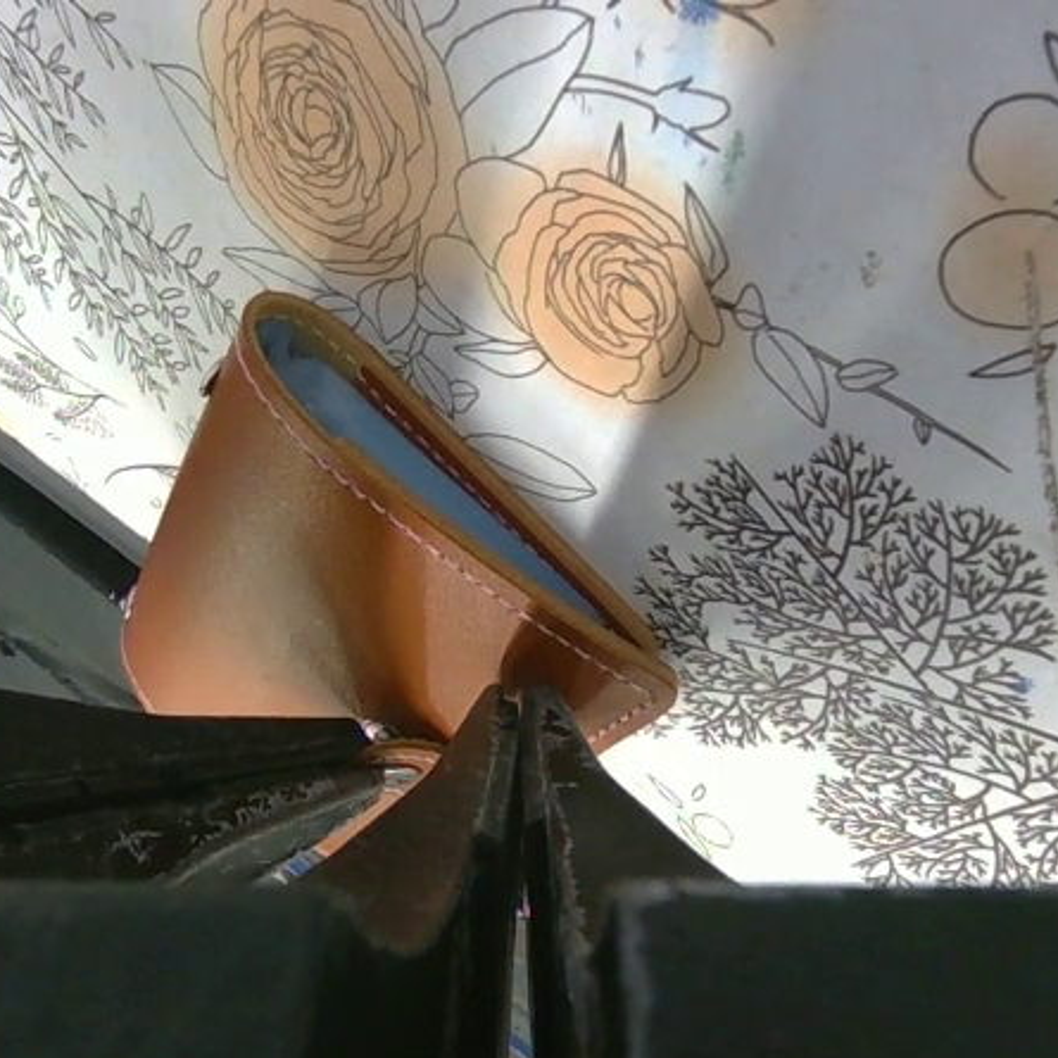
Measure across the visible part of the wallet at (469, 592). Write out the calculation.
True size ≈ 8.0 cm
Edges: (174, 486), (662, 662)
Apparent size = √((662 - 174)² + (662 - 486)²) = 519 px
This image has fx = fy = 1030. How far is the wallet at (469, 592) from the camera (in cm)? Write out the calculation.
Distance from the camera = focal length · true size / apparent size = 1030 · 8.0 / 519 = 15.9 cm
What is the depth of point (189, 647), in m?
0.176
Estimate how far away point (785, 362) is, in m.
0.107
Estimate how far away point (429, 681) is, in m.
0.154
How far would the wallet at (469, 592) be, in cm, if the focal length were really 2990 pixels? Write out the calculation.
Distance from the camera = focal length · true size / apparent size = 2990 · 8.0 / 519 = 46.1 cm
